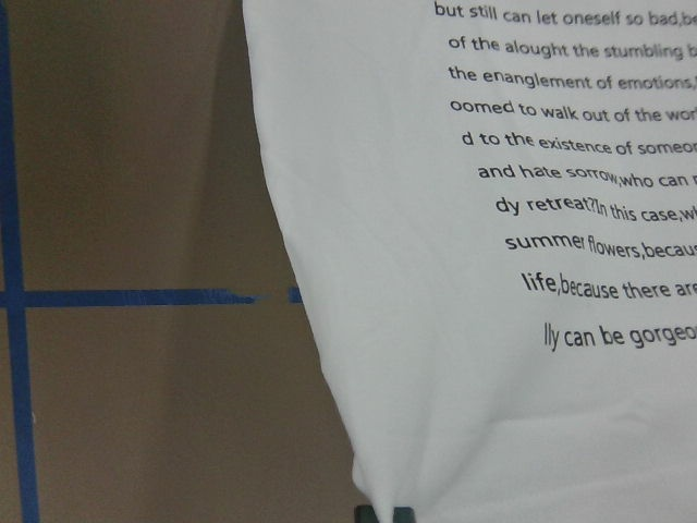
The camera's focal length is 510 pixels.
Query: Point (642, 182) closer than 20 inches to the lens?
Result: Yes.
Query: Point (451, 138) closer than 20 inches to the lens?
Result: Yes.
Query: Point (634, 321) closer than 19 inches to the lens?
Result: Yes.
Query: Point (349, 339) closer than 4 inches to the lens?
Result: No.
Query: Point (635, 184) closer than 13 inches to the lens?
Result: Yes.
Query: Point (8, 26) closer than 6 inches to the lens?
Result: No.
